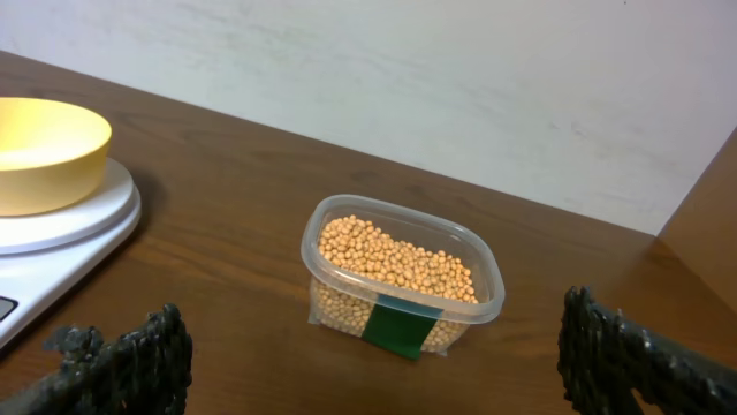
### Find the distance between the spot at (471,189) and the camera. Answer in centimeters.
61.2 centimeters

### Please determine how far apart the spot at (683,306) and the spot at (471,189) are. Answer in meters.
0.314 meters

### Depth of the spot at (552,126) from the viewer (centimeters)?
59.3 centimeters

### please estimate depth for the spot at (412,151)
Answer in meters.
0.621 meters

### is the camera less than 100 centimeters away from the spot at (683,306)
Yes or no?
yes

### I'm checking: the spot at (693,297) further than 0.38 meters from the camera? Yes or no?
yes

